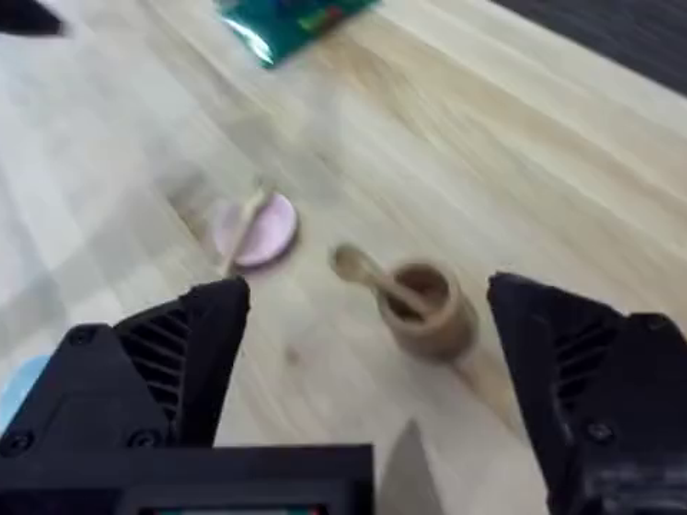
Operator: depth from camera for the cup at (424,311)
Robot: 37.6 centimetres
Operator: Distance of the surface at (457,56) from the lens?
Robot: 53.8 centimetres
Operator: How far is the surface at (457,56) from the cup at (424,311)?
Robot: 30.3 centimetres
